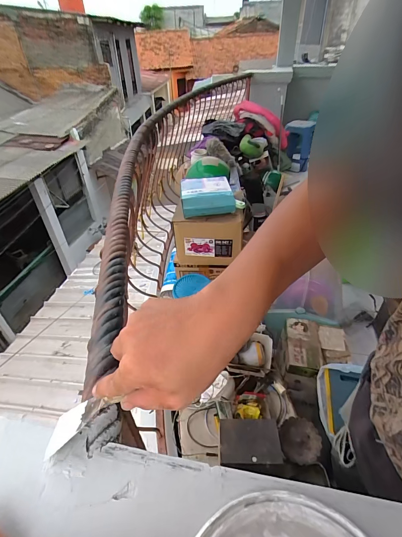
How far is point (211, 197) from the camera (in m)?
1.130
